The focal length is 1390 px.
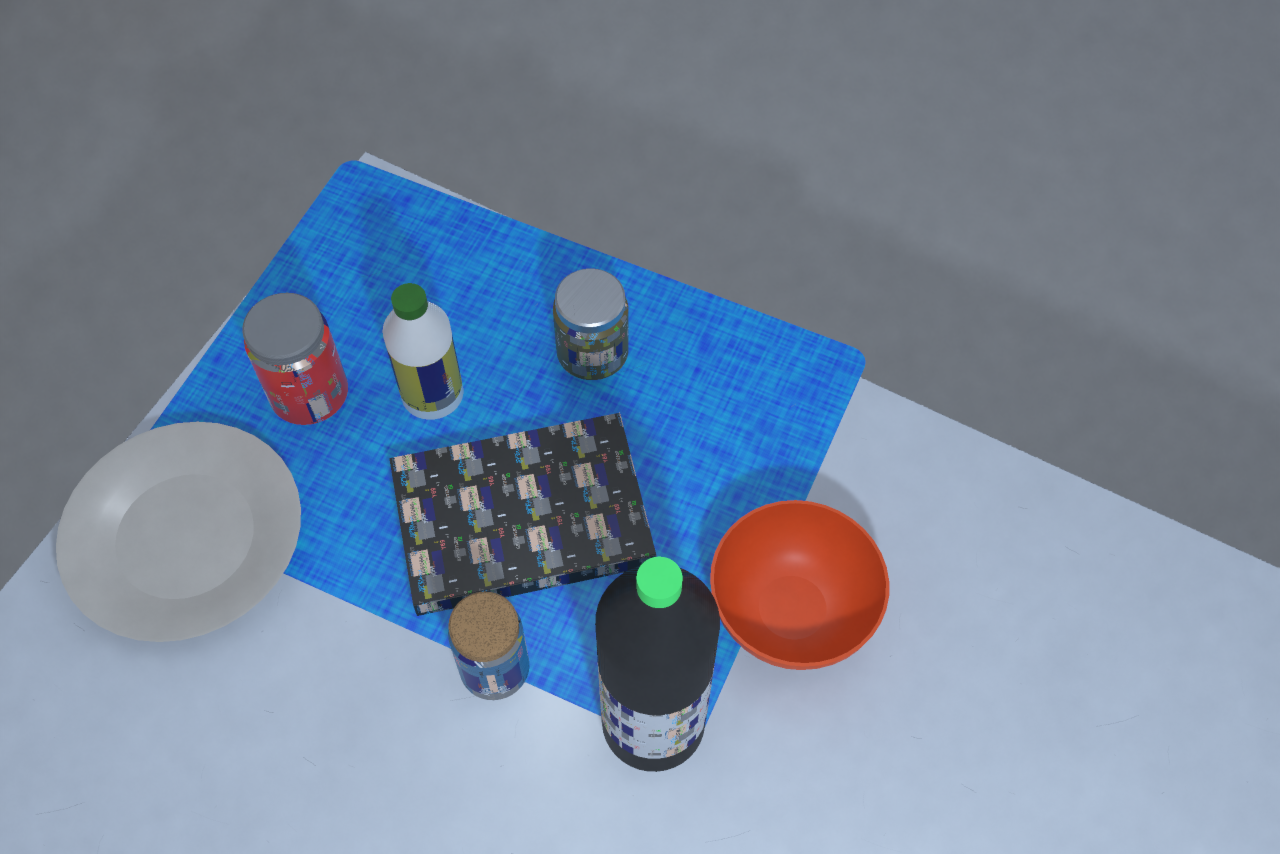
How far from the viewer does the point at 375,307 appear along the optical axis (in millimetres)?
1385

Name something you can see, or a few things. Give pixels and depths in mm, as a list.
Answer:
- plate (178, 531): 1261 mm

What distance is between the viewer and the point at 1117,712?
1188 mm

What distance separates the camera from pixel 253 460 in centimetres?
128.5

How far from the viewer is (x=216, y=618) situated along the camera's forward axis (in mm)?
1207

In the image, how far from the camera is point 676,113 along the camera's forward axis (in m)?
2.326

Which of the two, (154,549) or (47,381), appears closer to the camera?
(154,549)

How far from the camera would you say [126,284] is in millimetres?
2154

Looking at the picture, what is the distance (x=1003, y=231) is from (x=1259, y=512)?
0.577 m

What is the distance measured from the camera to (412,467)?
1271 millimetres

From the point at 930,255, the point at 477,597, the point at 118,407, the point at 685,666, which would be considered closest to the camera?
the point at 685,666

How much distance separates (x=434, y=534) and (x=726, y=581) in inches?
10.33

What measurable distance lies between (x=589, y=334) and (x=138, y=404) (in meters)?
1.041

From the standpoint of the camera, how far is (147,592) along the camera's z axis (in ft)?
4.044

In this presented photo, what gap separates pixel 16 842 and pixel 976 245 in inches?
63.49

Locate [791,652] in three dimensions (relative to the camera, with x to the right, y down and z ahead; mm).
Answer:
(131, 195, 1203)

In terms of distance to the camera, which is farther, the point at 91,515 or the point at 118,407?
the point at 118,407

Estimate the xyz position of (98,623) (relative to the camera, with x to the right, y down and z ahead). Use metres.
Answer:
(-0.467, 0.169, 1.200)
